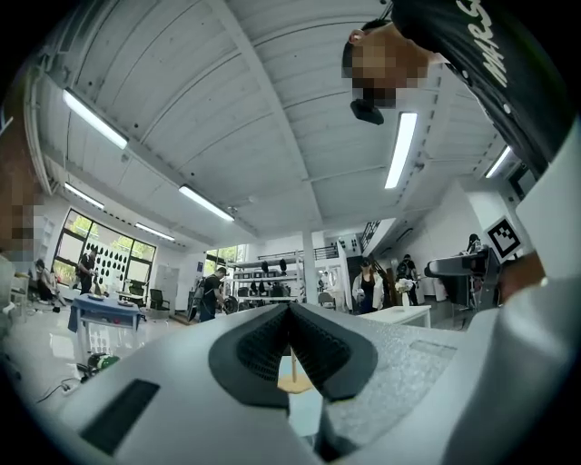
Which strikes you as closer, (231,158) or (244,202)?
(231,158)

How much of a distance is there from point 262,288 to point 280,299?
0.442 metres

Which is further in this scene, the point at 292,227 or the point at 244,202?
the point at 292,227

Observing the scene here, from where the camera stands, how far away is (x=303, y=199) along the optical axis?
2766 mm

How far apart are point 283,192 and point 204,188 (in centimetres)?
150.6

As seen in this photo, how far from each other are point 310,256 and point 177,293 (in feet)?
16.919

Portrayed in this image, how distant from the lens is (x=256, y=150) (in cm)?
170.5

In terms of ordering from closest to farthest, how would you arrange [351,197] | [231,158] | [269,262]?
[231,158] < [351,197] < [269,262]

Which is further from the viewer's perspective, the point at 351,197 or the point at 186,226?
the point at 186,226

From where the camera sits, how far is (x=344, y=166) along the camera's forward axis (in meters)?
1.981

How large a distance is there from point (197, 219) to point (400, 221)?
19.409ft

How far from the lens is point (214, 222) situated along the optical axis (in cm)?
340.8

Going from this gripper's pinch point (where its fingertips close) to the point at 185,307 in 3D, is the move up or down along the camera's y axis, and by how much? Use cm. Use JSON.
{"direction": "down", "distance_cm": 287.6}

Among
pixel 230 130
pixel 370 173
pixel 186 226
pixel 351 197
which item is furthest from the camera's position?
pixel 186 226

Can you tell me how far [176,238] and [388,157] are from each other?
6.296m

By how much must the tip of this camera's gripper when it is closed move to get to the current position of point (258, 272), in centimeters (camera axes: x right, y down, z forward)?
(-75.2, 88.7, 309.2)

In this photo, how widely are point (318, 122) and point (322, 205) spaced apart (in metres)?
1.798

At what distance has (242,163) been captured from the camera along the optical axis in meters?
1.891

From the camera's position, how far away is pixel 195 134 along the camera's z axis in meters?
1.354

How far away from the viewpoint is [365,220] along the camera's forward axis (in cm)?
314.5

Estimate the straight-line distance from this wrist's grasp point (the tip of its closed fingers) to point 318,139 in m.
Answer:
2.007

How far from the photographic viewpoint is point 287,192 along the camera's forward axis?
255.2cm

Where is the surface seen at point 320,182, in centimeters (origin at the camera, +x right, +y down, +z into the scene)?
(56.6, -92.7, 232.2)

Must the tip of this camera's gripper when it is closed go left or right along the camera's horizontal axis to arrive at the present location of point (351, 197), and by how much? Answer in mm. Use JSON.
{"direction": "right", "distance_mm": 1318}

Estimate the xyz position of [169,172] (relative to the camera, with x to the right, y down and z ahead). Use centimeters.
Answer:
(-192.1, -99.7, 167.5)

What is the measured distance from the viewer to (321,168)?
203.7 cm

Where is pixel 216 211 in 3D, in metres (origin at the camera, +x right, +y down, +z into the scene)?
(-1.340, -0.424, 2.347)
